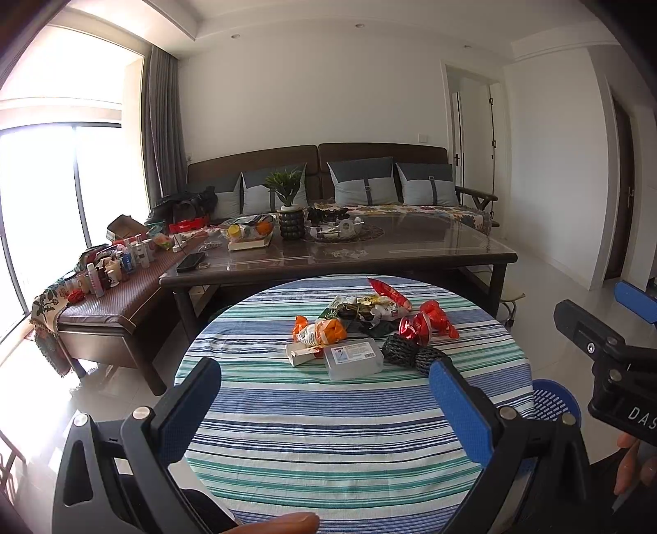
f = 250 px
the orange wrapper at x=320, y=331 depth	17 inches.
sensor-to-brown sofa at x=369, y=152 distance	81 inches.
the small white carton at x=302, y=353 distance from the round counter at x=353, y=431	6 inches.
sensor-to-round counter at x=353, y=431 distance	11 inches.
estimated 3D distance, the long red packet at x=388, y=293 to the spot at pixel x=355, y=260	9 inches.
farther from camera (the small white carton at x=302, y=353 vs the long red packet at x=388, y=293)	The long red packet.
depth of the spot at pixel x=328, y=129	80 inches.
distance from camera to the spot at pixel x=378, y=102	76 inches.
